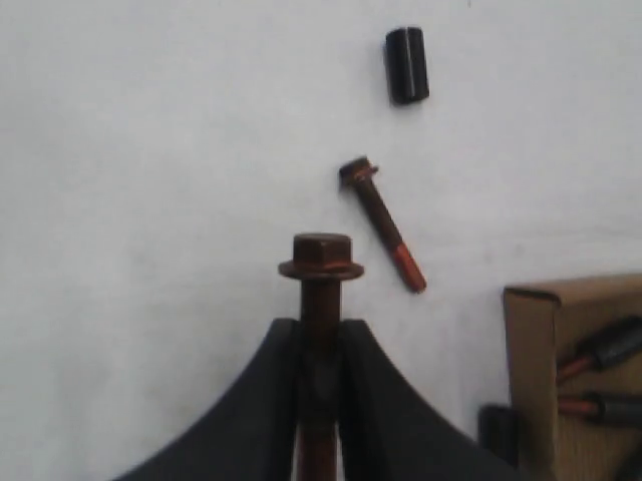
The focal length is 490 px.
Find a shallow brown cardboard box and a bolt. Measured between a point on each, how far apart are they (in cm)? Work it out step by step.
Shallow brown cardboard box: at (549, 315), depth ≈ 22.2 cm
Bolt: at (355, 174), depth ≈ 22.2 cm
Gap across the image ≈ 10.7 cm
Depth gap = 22.2 - 22.2 = 0.0 cm
Distance = √(gap across the image² + depth gap²) = √(10.7² + 0.0²) = 10.7 cm
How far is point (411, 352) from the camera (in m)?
0.24
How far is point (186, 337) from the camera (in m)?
0.22
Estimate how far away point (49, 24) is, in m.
0.21
